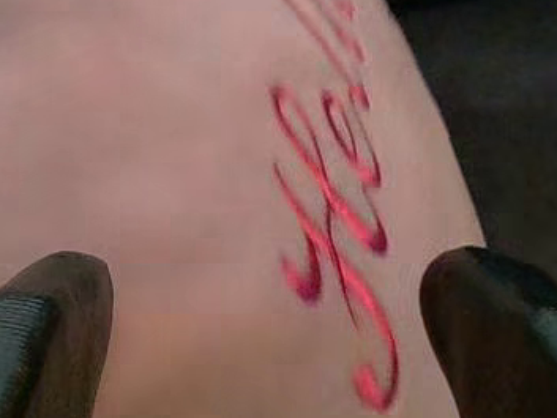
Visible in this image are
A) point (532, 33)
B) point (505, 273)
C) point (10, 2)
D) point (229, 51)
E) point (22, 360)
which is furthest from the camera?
point (532, 33)

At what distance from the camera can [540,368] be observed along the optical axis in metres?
0.072

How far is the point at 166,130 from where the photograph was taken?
5.26 inches

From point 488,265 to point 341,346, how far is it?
5.9 cm

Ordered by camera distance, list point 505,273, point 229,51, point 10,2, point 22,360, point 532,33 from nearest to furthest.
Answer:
point 22,360 < point 505,273 < point 10,2 < point 229,51 < point 532,33

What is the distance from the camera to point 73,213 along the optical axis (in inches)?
4.30

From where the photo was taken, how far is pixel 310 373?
132mm

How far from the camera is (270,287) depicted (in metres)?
0.133

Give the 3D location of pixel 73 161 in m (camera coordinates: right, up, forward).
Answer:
(-0.038, 0.009, 0.114)

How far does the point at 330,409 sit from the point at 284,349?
0.68 inches

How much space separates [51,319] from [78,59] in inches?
2.74

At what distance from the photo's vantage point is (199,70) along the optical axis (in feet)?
0.492

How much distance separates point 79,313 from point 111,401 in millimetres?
19

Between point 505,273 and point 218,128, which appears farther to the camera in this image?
point 218,128

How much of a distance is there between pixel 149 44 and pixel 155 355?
7.2 cm

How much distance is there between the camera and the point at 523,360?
75mm

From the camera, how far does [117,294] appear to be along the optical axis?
0.107 m

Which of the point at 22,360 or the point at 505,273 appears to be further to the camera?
the point at 505,273

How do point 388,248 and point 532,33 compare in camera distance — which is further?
point 532,33

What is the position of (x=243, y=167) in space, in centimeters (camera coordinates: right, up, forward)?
(-0.8, 0.9, 14.6)

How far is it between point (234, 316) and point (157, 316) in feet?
0.057

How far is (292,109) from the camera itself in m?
0.173

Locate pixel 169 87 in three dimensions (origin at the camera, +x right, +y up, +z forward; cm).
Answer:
(-2.5, 2.7, 14.0)
